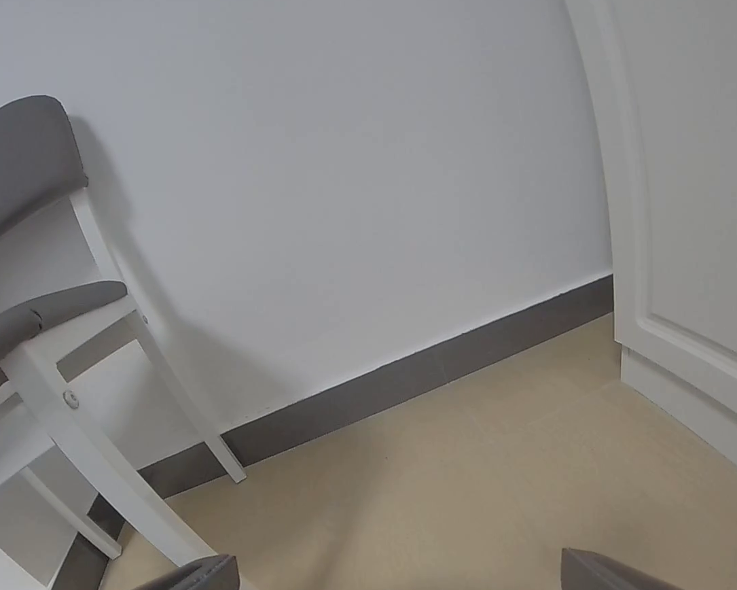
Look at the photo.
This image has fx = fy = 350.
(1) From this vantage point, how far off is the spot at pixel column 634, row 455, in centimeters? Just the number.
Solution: 37.0
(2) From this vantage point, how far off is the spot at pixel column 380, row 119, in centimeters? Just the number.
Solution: 56.2
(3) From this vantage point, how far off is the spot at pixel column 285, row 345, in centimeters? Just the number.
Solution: 62.3
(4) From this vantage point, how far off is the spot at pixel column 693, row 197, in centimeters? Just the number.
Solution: 29.0
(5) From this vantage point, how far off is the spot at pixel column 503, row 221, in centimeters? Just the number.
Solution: 63.6
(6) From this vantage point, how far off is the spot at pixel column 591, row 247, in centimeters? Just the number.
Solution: 67.7
